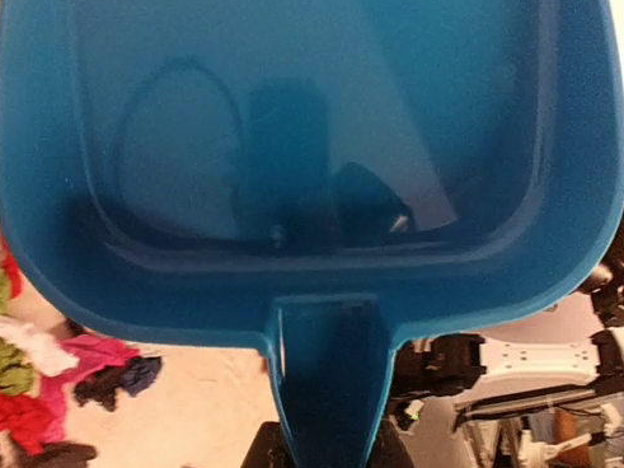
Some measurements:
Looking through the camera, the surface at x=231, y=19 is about 7.9 centimeters away.
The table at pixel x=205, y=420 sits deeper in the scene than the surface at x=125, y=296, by 30.8 centimeters.
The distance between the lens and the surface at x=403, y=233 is 8.8 centimeters.
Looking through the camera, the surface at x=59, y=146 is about 7.5 centimeters away.
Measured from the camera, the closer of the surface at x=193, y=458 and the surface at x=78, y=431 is the surface at x=78, y=431.
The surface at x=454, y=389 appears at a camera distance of 61.1 centimeters.
